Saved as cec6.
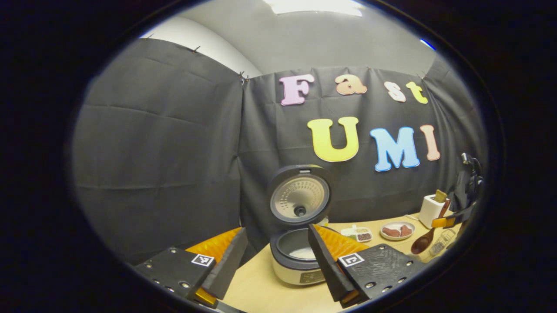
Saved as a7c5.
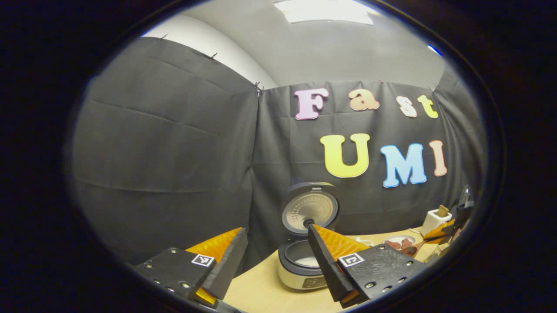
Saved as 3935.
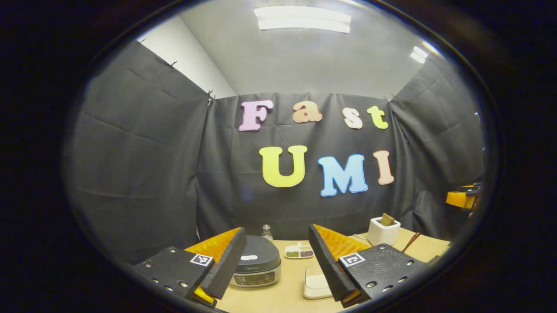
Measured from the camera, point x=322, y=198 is 91.7 centimetres away.
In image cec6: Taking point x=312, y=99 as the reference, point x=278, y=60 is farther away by 115.1 centimetres.
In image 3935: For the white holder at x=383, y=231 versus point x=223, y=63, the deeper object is point x=223, y=63.
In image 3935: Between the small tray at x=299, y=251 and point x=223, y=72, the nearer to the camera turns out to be the small tray at x=299, y=251.
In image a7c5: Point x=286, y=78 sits 258.0 centimetres from the camera.
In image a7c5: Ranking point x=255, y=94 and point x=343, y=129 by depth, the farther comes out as point x=255, y=94.
